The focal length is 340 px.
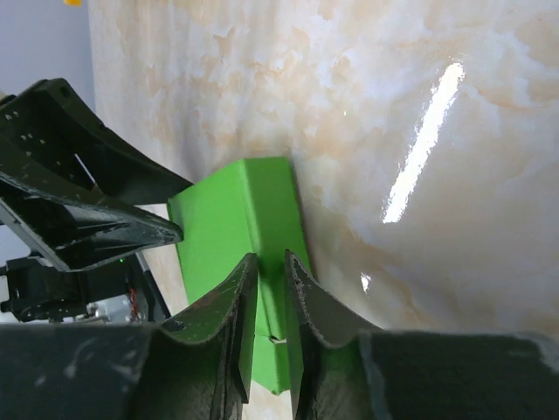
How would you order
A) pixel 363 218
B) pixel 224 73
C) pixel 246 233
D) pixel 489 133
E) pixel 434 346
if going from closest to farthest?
1. pixel 434 346
2. pixel 489 133
3. pixel 363 218
4. pixel 246 233
5. pixel 224 73

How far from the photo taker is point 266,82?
6.78 inches

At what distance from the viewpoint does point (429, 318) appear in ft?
0.38

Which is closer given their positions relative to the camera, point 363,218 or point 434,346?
point 434,346

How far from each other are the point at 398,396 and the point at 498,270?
8.4 cm

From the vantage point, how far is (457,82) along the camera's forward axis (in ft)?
0.32

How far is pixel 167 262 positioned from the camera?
0.38m

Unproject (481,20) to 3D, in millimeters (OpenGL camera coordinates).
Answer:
(53, 51, -89)

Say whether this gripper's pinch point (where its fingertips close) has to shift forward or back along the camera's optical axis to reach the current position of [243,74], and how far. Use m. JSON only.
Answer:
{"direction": "forward", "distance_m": 0.040}

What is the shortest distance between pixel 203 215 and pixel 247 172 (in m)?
0.06

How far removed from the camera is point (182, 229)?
0.24 m

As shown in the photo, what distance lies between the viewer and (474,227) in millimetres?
99

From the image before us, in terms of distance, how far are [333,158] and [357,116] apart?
0.068 feet

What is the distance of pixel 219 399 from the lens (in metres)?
0.06

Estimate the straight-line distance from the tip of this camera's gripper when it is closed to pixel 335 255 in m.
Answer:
0.03

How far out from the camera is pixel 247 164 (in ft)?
0.50

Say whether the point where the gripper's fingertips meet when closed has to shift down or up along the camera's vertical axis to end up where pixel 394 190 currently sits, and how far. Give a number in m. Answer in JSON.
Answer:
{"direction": "up", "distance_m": 0.028}

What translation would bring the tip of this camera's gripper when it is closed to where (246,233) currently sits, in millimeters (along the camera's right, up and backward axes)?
(-11, 11, -7)

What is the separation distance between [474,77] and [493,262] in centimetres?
5.2

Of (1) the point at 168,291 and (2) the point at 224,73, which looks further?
(1) the point at 168,291

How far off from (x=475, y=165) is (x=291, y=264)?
6.7cm

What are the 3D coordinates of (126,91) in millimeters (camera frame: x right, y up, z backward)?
(-184, 145, -407)

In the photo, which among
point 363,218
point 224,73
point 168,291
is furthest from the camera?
point 168,291

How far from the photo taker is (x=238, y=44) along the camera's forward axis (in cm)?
18.8

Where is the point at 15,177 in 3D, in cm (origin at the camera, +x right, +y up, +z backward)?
(-14.3, 1.9, -18.3)

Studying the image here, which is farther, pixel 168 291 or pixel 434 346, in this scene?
pixel 168 291

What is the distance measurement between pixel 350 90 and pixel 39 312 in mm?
467
